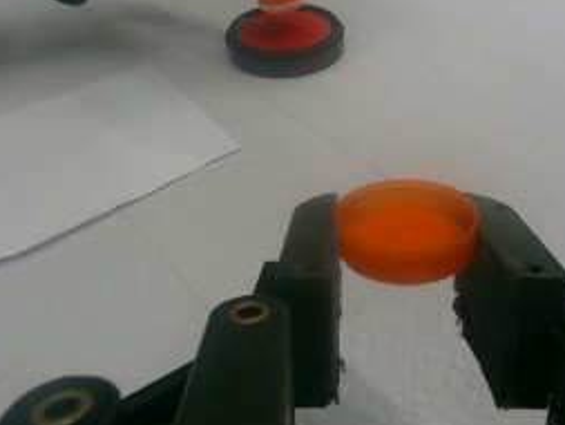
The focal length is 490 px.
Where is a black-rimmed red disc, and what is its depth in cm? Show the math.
Position in the image: (286, 45)
Edge pixels: (229, 47), (342, 37)
Size in pixels = sqrt((342 - 229)^2 + (47 - 37)^2) = 113 px
True size ≈ 6.3 cm
Distance from the camera = focal length * true size / size in pixels = 490 * 6.3 / 113 = 27.3 cm
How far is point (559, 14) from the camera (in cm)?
32.0
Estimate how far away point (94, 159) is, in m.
0.220
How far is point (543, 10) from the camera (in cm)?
32.6
